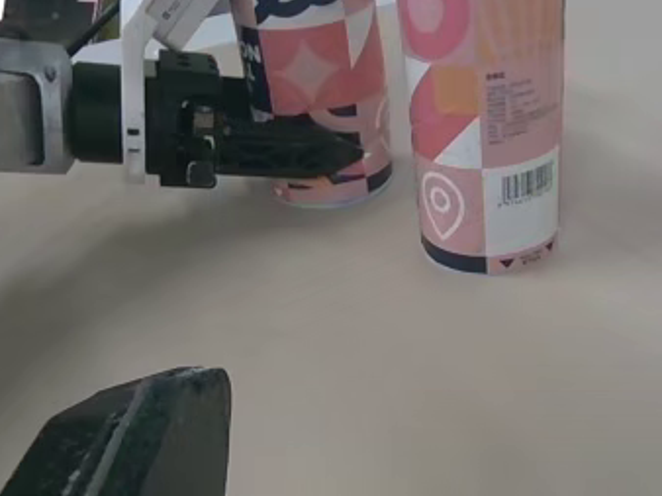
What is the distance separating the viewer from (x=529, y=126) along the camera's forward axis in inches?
12.58

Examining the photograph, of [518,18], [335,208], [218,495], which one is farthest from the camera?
[335,208]

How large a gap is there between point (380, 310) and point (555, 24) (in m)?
0.137

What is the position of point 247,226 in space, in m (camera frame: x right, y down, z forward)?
(-0.044, -0.011, 0.422)

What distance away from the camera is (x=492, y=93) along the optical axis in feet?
1.018

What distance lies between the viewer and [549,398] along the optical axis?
0.266m

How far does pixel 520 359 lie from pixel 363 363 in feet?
0.201

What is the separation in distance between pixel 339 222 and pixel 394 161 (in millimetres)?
71

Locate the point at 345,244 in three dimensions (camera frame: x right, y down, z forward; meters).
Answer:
(0.008, -0.002, 0.389)

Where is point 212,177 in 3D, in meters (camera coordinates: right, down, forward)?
(-0.058, -0.034, 0.397)

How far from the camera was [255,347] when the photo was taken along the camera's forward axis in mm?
325

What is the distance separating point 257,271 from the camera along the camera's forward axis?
380 millimetres

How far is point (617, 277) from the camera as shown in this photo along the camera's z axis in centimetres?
32.6

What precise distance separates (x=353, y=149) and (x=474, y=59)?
0.120 meters

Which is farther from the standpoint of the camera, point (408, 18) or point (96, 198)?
point (96, 198)

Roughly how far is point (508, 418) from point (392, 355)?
0.193 feet

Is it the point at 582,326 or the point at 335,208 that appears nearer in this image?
the point at 582,326

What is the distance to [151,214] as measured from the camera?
17.75 inches

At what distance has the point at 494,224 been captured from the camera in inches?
13.30

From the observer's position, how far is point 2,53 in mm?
386

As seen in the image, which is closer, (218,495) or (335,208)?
(218,495)

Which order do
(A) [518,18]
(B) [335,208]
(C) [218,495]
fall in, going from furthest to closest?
(B) [335,208]
(A) [518,18]
(C) [218,495]

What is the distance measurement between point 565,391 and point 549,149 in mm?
112
